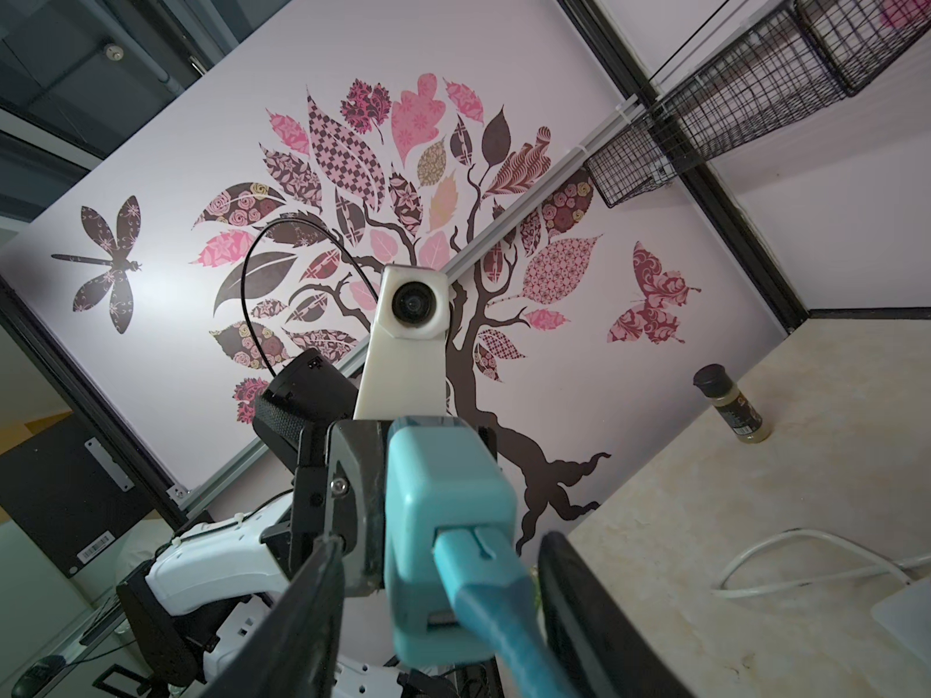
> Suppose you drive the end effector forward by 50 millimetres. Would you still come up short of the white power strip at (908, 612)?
yes
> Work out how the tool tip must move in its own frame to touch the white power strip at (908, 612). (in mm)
right 342 millimetres, down 211 millimetres, forward 113 millimetres
